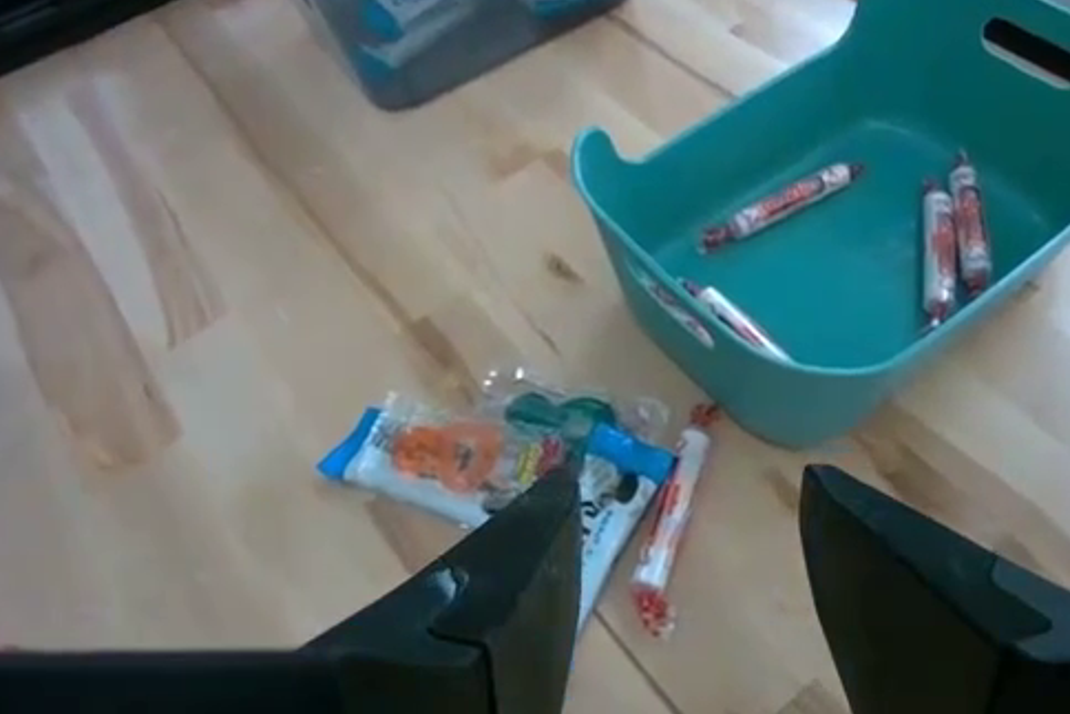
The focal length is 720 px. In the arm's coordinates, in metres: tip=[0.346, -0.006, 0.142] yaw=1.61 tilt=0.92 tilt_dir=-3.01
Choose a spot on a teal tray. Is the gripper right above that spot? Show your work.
Teal tray: at (918, 89)
Spot straight below the gripper: (729, 677)
Error right in the image ≈ 0.106 m
Error up in the image ≈ 0.256 m
Image right, in the arm's axes = (cos(yaw), sin(yaw)) = (cos(1.61), sin(1.61)) = (-0.039, 0.999)
Image up, in the arm's axes = (-sin(yaw), cos(yaw)) = (-0.999, -0.039)
Move = error right × image right + error up × image up = 0.106 × (-0.039, 0.999) + 0.256 × (-0.999, -0.039) = (-0.260, 0.096) m
New position = tip + move = (0.346, -0.006) + (-0.260, 0.096) = (0.086, 0.090) m
Length of the move = √((-0.260)² + 0.096²) = 0.277 m
Lined up (within 0.02 m)? 0.277 ≥ 0.02, so no
